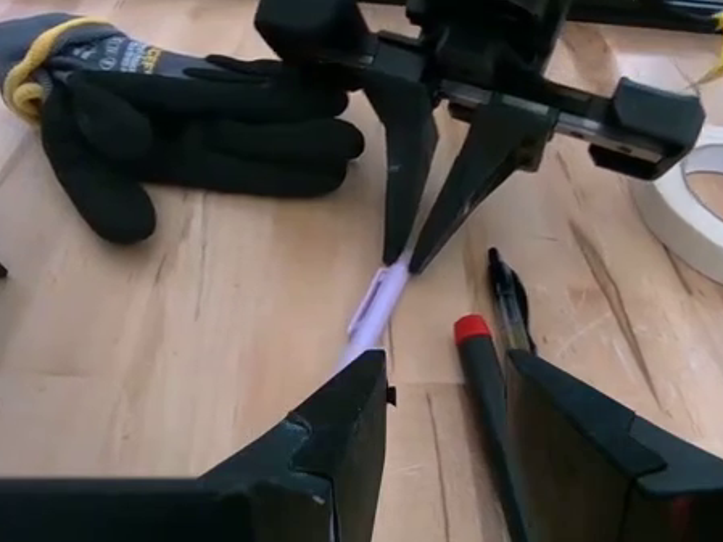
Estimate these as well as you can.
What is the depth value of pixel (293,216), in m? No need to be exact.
Roughly 0.25 meters
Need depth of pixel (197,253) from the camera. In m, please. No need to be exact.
Roughly 0.23 meters
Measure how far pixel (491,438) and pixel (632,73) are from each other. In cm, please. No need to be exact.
Roughly 30 centimeters
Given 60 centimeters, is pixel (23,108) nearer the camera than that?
Yes
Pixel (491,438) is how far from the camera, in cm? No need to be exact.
Roughly 17 centimeters
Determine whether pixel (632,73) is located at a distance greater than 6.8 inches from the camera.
Yes
